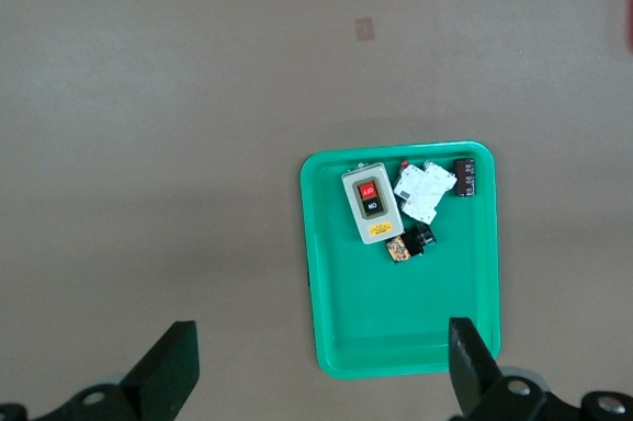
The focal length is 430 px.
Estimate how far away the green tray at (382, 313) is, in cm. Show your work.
Real span ≈ 33.2 cm
Edge pixels: (395, 145), (411, 373)
Apparent span = √((411 - 395)² + (373 - 145)²) = 229 px
Distance from the camera = focal length · real span / apparent span = 430 · 33.2 / 229 = 62.3 cm
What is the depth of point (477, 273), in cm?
61.9
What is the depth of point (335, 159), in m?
0.581
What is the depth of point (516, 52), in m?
0.581
